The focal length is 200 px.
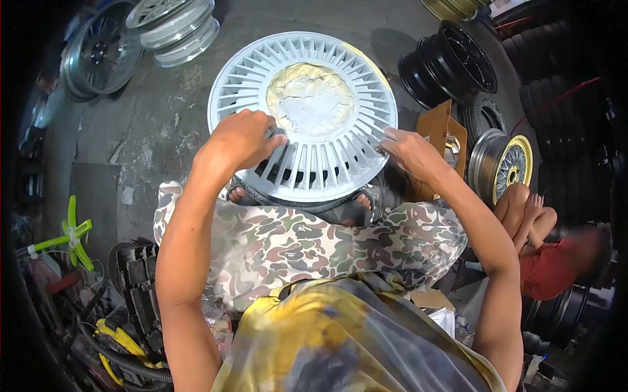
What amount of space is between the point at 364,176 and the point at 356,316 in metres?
0.284

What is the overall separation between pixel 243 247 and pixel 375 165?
32.5cm

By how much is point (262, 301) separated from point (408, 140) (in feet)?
1.310

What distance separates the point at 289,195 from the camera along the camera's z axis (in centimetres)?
39.1

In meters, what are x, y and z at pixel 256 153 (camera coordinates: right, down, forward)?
(-0.075, -0.060, 0.225)

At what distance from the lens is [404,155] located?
320 millimetres

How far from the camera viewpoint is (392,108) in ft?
1.435

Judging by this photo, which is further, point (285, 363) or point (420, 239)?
point (420, 239)

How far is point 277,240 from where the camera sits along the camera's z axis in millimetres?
410

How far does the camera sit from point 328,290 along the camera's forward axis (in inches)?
14.69

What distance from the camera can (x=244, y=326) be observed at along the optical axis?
0.302 meters

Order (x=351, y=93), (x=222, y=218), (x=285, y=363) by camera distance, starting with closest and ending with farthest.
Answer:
(x=285, y=363), (x=222, y=218), (x=351, y=93)

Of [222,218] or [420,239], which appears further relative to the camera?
[420,239]

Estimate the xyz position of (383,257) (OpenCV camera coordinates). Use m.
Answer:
(0.145, 0.121, 0.428)

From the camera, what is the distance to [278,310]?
0.344 metres

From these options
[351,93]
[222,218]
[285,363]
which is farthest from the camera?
[351,93]

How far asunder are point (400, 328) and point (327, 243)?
25.1cm

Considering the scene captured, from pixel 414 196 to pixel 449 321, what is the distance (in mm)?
649

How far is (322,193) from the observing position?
0.408m

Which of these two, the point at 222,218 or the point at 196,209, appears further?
the point at 222,218

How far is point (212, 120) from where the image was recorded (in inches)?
13.62

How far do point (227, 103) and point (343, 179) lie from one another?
313 mm

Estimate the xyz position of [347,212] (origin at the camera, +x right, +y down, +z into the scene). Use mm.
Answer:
(104, 30, 752)
